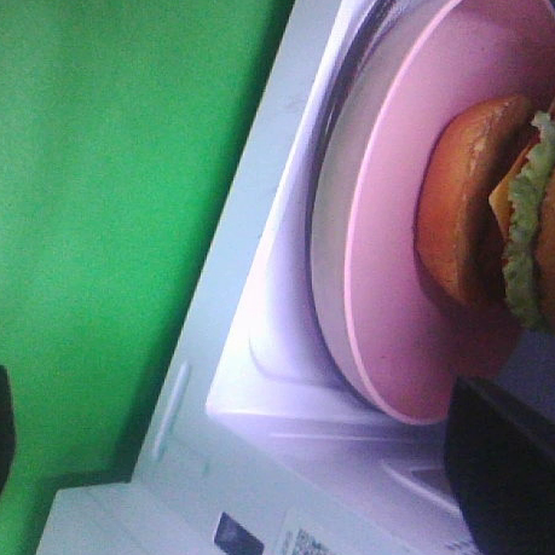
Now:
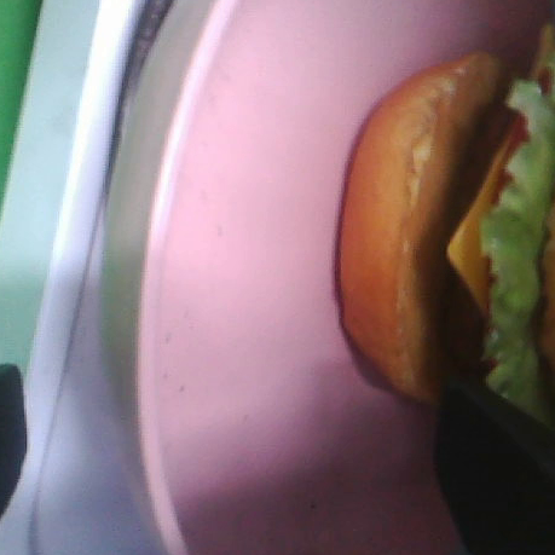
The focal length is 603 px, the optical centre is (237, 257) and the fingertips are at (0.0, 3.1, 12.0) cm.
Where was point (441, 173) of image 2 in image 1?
[489, 159]
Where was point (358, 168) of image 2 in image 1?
[439, 152]
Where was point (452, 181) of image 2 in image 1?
[494, 165]
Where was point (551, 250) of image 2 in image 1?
[546, 202]
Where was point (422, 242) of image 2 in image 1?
[473, 197]
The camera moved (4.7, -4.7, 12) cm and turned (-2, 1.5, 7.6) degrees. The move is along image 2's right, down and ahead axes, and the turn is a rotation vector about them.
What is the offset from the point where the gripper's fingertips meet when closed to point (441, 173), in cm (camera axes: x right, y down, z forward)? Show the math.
Same point in image 1: (489, 159)
Lens distortion: small
With the camera's turn undone = (489, 159) rotated by (2, -1.5, -7.6) degrees = (456, 107)
Shift in y = 107 - 173 = -66 px
Pixels from centre = 107 - 257 = -150 px
Depth = (focal length * move down - pixels from centre * move ahead) / shift = (603 * (-4.7) - (-150) * 12) / (-66) = (-2834.1 - (-1800)) / (-66) = -1034.1 / (-66) = 15.7 cm
Right of the camera = (x - centre x) * depth / focal length = (441 - 237) * 15.7 / 603 = 5.3 cm
Down from the camera = (y - centre y) * depth / focal length = (173 - 257) * 15.7 / 603 = -2.2 cm
From the fingertips = (right, down, depth) - fingertips = (5.3, -2.2, 15.7) - (0.0, 3.1, 12.0) = (5.3, -5.3, 3.7) cm
Between the fingers? no
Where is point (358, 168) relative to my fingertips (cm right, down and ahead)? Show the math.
Same point in image 1: (439, 152)
Lens distortion: small
With the camera's turn undone = (439, 152) rotated by (2, -1.5, -7.6) degrees = (406, 106)
Shift in y = 106 - 168 = -62 px
Pixels from centre = 106 - 257 = -151 px
Depth = (focal length * move down - pixels from centre * move ahead) / shift = (603 * (-4.7) - (-151) * 12) / (-62) = (-2834.1 - (-1812)) / (-62) = -1022.1 / (-62) = 16.5 cm
Right of the camera = (x - centre x) * depth / focal length = (358 - 237) * 16.5 / 603 = 3.3 cm
Down from the camera = (y - centre y) * depth / focal length = (168 - 257) * 16.5 / 603 = -2.4 cm
From the fingertips = (right, down, depth) - fingertips = (3.3, -2.4, 16.5) - (0.0, 3.1, 12.0) = (3.3, -5.5, 4.5) cm
Between the fingers? no
